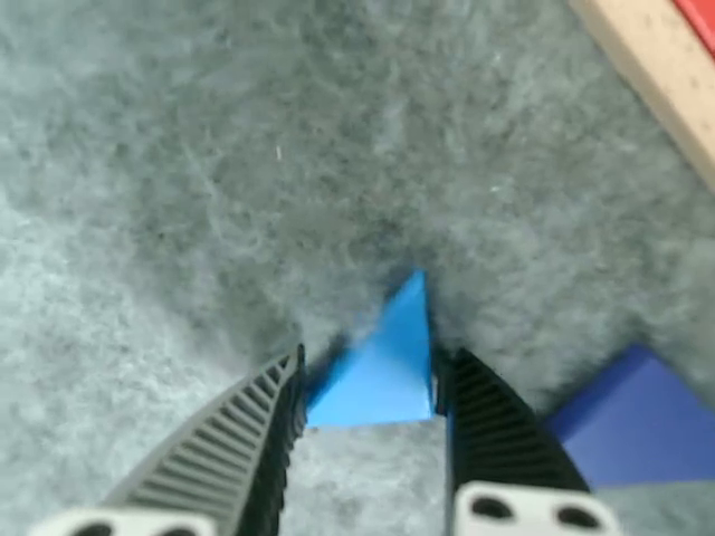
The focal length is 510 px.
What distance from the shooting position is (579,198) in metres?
0.106

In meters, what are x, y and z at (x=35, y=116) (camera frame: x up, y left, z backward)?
(0.029, 0.061, -0.101)

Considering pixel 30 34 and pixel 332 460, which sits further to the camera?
pixel 332 460

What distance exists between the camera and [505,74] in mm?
96

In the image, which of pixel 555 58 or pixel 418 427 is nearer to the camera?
pixel 555 58

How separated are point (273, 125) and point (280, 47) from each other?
1.4cm

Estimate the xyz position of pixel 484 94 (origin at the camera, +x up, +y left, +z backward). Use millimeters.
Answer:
(32, -26, -97)

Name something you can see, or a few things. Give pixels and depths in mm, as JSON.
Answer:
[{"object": "grey carpet", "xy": [225, 168], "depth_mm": 105}, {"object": "dark blue triangle", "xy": [631, 417], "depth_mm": 118}, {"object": "small light blue triangle", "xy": [385, 341], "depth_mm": 116}]

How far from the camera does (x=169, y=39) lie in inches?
3.73

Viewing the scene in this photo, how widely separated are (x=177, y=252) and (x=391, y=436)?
0.075 meters

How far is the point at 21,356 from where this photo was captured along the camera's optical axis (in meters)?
0.124

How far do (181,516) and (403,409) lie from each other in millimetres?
65

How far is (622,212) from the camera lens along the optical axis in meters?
0.108

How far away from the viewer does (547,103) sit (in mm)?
98

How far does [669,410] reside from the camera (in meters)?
0.118

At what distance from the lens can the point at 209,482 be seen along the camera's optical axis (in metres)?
0.080

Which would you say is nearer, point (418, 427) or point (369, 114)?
point (369, 114)

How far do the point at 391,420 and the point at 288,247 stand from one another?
0.166ft
